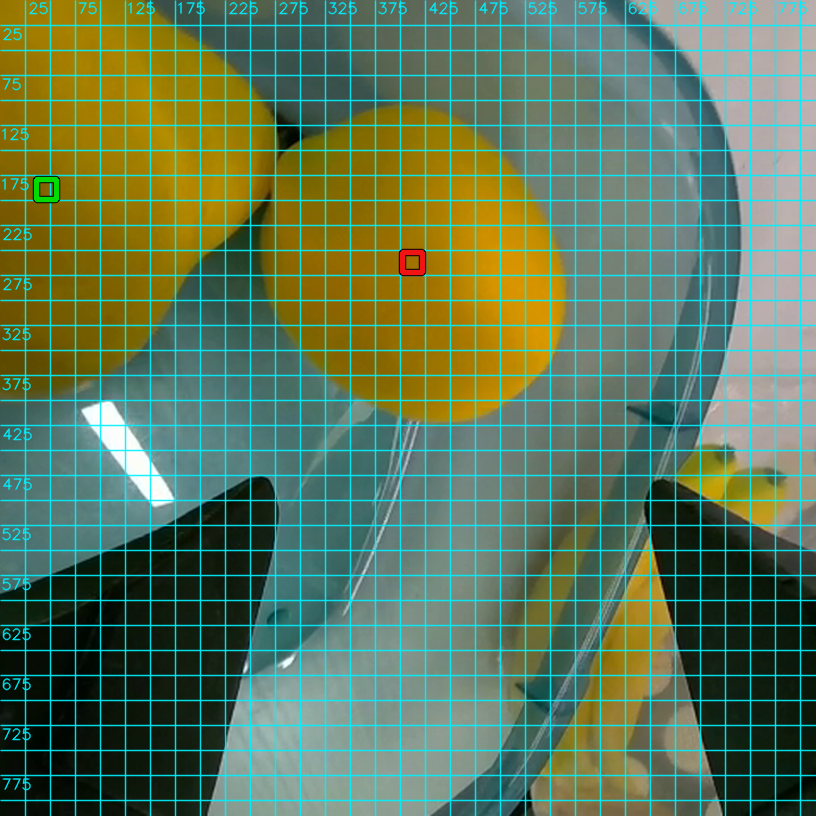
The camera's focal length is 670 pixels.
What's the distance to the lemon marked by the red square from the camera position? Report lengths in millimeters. 136
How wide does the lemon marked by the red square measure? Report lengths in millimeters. 64
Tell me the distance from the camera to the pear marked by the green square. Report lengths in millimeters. 83
